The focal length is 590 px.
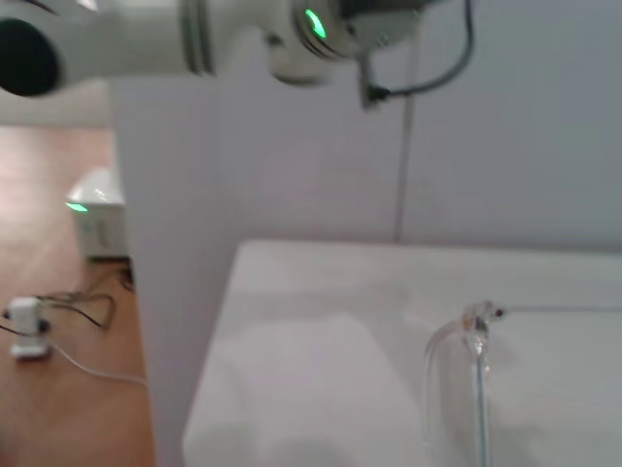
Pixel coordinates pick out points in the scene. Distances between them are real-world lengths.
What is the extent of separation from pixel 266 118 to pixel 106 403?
46.16 inches

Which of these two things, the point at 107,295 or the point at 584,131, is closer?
the point at 584,131

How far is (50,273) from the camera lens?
88.02 inches

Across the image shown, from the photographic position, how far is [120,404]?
1680 mm

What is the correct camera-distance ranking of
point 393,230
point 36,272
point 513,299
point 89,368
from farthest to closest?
point 36,272, point 89,368, point 393,230, point 513,299

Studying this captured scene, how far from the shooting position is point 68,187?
9.614ft

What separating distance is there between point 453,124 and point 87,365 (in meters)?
1.428

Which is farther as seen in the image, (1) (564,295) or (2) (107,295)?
(2) (107,295)

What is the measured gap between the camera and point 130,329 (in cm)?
197.3

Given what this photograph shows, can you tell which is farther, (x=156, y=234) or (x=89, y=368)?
(x=89, y=368)

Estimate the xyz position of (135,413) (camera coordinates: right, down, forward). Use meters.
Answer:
(-0.505, 0.498, 1.648)

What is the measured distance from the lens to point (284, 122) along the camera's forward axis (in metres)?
0.850

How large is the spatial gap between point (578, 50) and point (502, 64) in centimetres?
9.7

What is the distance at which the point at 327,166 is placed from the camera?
876 mm

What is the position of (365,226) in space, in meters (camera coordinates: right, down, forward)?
(0.075, -0.013, 0.910)

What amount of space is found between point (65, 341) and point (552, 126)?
1.638 metres

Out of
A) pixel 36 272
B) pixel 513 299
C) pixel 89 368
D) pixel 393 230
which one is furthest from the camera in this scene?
pixel 36 272

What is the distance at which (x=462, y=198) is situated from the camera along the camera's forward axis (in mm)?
886

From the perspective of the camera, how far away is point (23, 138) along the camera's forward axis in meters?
3.531

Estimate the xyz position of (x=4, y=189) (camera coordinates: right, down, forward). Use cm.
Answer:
(-152.6, -22.2, 289.8)

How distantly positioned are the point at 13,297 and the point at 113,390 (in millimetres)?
642

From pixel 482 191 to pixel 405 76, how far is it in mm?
207

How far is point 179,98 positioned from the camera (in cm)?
83.8
